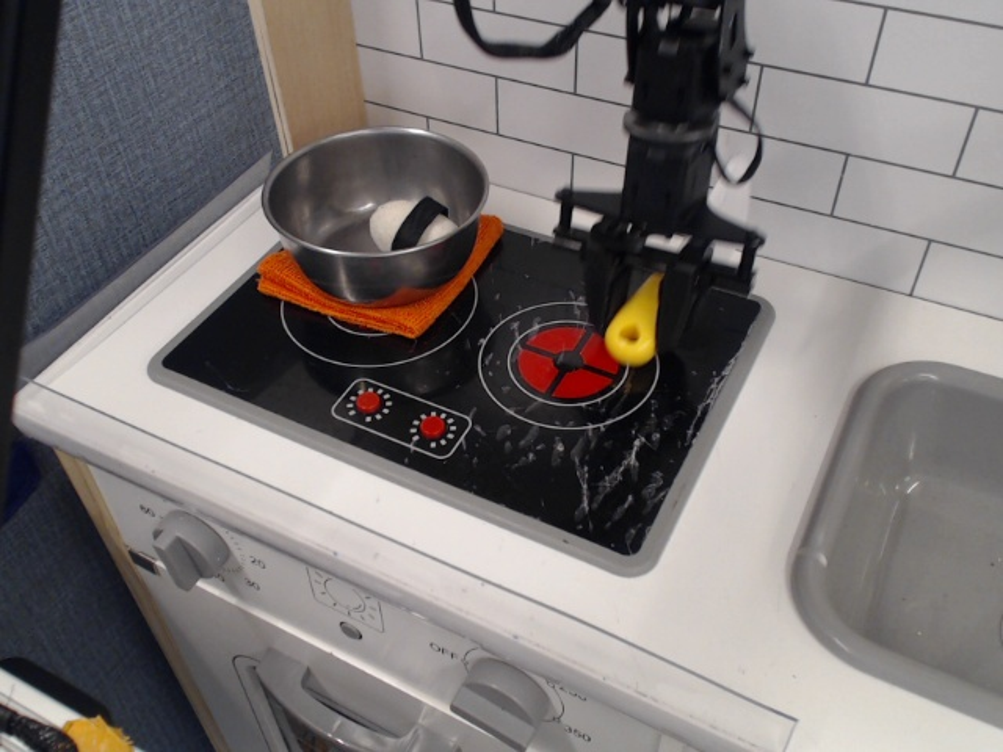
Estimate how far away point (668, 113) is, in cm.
41.0
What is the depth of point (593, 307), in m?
0.475
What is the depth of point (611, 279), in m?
0.468
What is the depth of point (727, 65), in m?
0.400
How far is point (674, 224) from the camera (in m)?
0.435
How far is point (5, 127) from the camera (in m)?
0.153
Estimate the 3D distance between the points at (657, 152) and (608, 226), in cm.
5.0
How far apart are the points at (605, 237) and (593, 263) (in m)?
0.014
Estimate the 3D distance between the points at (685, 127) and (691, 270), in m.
0.065
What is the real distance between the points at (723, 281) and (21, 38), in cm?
34.3
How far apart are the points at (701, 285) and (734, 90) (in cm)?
8.9
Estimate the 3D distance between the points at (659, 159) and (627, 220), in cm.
3.4
